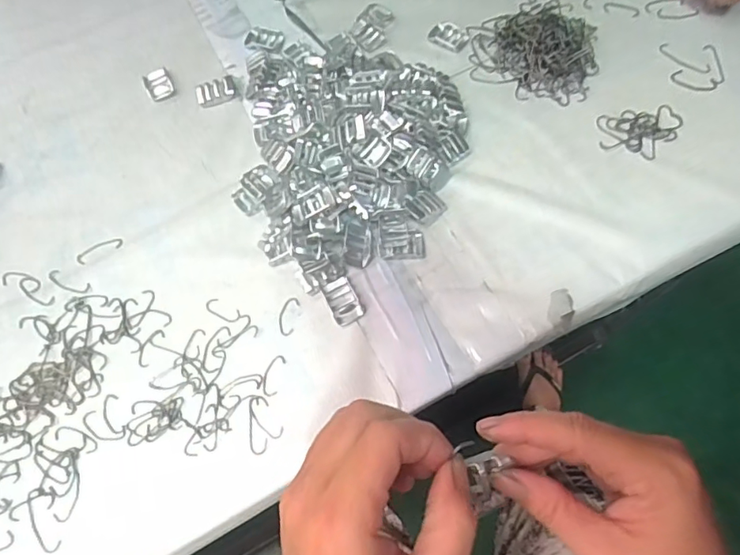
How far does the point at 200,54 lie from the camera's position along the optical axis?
21.73 inches

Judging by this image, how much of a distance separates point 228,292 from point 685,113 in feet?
1.436

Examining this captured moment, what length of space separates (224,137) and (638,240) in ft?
1.251

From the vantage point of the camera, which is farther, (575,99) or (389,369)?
(575,99)

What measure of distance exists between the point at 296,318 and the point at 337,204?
0.100 m

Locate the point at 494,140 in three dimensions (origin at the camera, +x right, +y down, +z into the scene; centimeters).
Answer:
(11.4, -12.5, 49.1)

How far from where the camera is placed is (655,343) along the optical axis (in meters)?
1.167

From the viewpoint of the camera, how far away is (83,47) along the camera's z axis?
22.44 inches

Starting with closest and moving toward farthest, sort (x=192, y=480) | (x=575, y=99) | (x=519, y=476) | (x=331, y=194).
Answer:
(x=519, y=476), (x=192, y=480), (x=331, y=194), (x=575, y=99)

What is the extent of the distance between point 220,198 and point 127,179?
0.311 feet

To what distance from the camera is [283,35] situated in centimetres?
55.4

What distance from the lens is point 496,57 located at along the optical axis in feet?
1.723

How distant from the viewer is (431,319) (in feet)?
1.415

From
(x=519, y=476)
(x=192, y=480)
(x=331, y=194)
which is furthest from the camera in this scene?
(x=331, y=194)

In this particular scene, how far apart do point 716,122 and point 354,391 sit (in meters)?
0.402

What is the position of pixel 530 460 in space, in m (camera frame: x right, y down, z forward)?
(0.075, 0.086, 0.252)

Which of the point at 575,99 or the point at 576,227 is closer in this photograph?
the point at 576,227

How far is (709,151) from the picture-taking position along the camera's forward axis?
474mm

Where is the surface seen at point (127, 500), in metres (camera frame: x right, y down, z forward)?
(-0.178, 0.164, 0.394)

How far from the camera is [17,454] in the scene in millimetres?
411

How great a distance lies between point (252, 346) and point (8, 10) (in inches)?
19.42

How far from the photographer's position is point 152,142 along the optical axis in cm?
51.6

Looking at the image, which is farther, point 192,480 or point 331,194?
point 331,194
